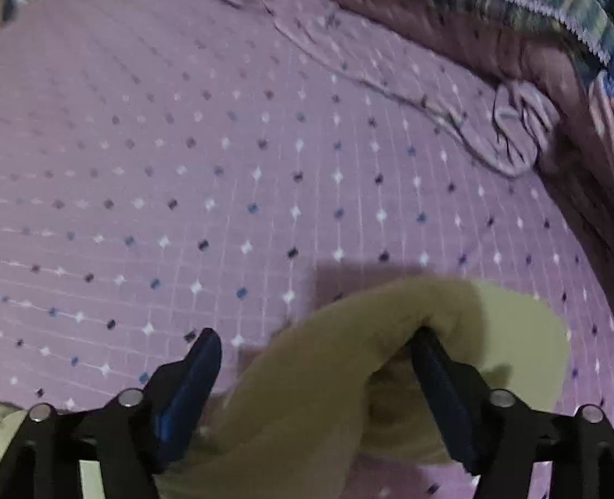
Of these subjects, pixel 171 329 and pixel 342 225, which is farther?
pixel 342 225

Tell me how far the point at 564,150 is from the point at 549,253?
109mm

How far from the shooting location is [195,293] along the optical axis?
9.24 inches

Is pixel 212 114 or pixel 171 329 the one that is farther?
pixel 212 114

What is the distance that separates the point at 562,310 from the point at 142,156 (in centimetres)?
40.9

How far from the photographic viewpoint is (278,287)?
238 millimetres

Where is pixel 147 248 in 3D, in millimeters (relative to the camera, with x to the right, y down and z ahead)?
(-128, 0, 249)

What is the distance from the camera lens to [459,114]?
290 mm

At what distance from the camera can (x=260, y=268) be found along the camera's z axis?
0.243 meters

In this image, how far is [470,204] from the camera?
0.268 metres

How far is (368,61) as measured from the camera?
328mm

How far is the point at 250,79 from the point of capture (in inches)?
13.01

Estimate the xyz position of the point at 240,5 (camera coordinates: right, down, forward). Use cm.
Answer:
(-10.1, -36.2, 39.9)

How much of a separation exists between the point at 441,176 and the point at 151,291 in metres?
0.259

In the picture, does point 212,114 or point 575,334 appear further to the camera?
point 212,114

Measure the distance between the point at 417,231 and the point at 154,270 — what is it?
207 millimetres

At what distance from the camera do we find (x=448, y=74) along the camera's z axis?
30.9 centimetres

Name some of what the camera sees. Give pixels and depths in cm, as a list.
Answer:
- striped quilt (560, 34): 17.9 cm
